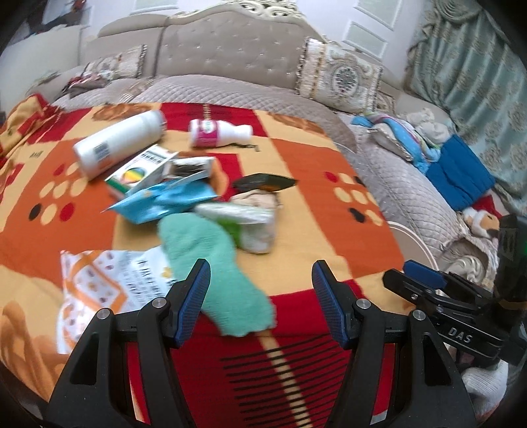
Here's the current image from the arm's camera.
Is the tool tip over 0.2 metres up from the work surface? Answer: no
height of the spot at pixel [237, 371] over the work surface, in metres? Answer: 0.000 metres
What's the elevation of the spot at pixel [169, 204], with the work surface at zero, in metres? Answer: 0.042 metres
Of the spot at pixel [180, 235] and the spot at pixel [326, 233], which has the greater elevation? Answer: the spot at pixel [180, 235]
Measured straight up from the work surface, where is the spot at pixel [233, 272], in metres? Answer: 0.044 metres
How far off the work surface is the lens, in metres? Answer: 0.187 metres
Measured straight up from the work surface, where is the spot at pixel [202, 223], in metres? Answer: 0.050 metres
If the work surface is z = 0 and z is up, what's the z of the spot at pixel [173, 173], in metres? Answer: 0.066 metres
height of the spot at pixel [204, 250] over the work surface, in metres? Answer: 0.047 metres
